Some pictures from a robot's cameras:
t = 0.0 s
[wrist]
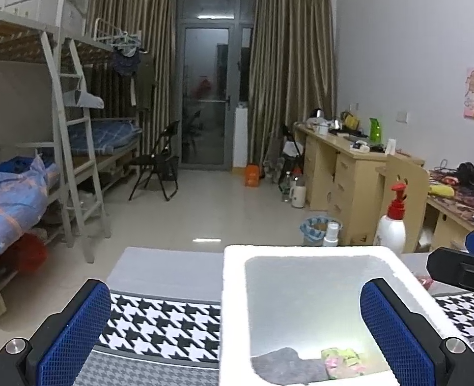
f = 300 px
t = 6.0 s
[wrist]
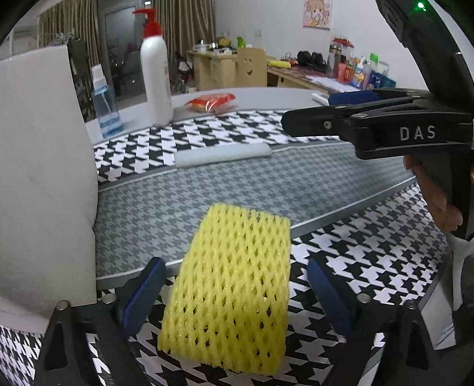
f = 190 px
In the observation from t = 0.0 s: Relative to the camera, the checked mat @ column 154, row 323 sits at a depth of 0.39 m.
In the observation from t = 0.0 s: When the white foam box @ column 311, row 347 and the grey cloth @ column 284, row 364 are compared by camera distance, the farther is the white foam box.
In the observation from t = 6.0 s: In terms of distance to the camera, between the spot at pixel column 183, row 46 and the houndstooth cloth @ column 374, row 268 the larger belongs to the spot at pixel column 183, row 46.
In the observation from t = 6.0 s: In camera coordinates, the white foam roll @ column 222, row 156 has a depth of 0.20 m.
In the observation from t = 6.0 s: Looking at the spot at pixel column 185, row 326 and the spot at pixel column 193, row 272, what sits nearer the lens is the spot at pixel column 185, row 326.
